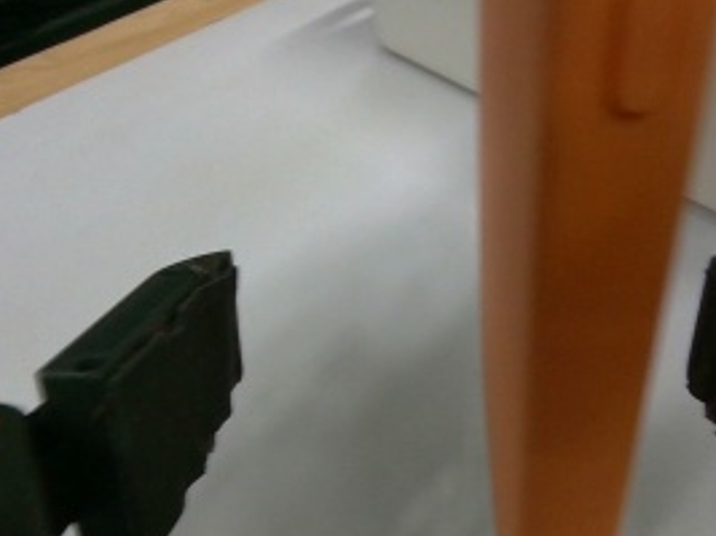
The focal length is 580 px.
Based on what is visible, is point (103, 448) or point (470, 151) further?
point (470, 151)

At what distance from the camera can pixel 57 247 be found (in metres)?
0.272

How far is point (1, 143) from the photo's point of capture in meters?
0.326

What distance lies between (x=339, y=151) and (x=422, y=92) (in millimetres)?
65

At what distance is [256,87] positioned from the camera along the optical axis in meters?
0.339

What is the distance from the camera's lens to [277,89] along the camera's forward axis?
0.336m

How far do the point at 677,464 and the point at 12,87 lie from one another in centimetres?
43.5

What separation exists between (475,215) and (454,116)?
0.239ft

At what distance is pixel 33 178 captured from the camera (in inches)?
12.02

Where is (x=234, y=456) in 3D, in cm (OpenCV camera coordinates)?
(-4.1, 6.4, 20.1)

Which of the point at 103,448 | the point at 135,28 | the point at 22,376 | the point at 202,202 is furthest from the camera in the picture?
the point at 135,28

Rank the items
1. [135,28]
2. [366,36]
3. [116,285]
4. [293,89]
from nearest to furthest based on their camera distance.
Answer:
[116,285] < [293,89] < [366,36] < [135,28]

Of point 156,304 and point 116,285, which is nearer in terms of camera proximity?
point 156,304

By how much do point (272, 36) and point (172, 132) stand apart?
0.338 feet

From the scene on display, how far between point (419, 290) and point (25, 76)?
32.8 centimetres

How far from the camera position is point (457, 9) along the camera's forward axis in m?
0.280

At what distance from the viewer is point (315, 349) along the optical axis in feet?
0.736

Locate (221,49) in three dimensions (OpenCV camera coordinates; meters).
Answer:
(-0.084, -0.136, 0.369)

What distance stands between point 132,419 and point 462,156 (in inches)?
9.46

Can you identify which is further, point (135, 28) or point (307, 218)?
point (135, 28)

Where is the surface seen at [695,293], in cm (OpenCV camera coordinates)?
(13.6, 1.0, 22.1)

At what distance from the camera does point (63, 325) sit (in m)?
0.244

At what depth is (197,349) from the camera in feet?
0.281
